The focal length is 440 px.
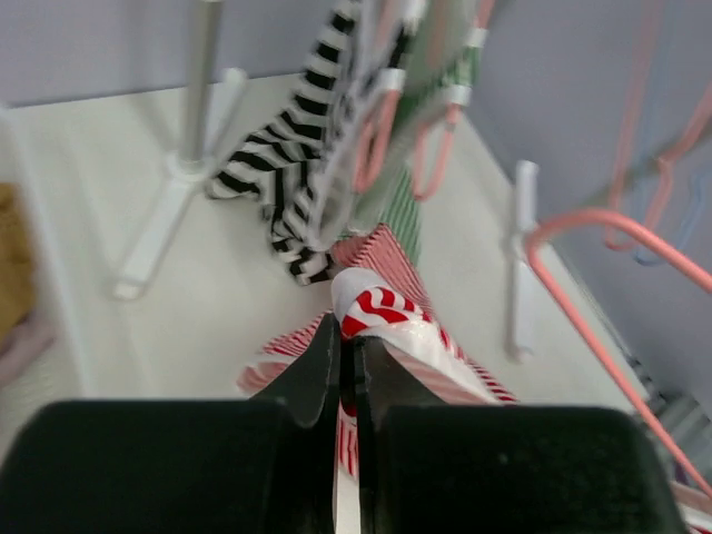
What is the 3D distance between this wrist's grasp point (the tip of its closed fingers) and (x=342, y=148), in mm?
192

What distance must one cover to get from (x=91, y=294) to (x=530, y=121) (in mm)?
739

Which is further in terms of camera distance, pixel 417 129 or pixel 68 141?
pixel 68 141

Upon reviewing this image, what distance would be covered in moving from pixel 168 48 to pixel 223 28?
74 millimetres

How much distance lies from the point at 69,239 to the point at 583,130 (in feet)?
2.472

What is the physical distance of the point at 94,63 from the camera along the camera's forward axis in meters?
0.515

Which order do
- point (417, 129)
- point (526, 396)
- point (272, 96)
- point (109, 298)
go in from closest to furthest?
point (417, 129)
point (109, 298)
point (526, 396)
point (272, 96)

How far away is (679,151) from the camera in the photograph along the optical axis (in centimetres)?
45.3

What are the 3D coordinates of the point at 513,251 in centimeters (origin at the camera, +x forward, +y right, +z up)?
(67.4, 24.3, 3.0)

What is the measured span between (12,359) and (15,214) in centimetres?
15.0

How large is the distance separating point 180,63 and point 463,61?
45.4 cm

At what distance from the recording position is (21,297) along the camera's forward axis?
39.2cm

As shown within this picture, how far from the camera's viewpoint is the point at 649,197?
657 mm

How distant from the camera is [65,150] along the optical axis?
0.515m

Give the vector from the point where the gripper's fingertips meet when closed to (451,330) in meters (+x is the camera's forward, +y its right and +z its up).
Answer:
(0.446, 0.130, -0.063)

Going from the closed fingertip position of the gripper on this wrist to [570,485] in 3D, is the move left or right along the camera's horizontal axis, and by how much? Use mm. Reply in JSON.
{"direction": "right", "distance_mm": 17}

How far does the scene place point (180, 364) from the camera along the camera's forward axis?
0.463m

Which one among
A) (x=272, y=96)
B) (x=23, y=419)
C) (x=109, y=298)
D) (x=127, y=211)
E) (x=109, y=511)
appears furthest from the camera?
(x=272, y=96)

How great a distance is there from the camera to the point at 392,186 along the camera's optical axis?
38.1cm

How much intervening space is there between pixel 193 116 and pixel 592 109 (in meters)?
0.600

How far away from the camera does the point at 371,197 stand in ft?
1.261

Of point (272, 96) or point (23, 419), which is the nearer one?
point (23, 419)

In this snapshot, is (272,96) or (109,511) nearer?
(109,511)

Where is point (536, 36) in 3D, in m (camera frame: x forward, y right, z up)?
(0.718, 0.300, 0.393)

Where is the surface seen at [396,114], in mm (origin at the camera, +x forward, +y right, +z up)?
(313, 28, 114)

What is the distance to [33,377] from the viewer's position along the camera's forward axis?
41.1cm

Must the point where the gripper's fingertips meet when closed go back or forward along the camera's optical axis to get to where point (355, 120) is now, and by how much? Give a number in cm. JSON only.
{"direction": "forward", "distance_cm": 13.2}
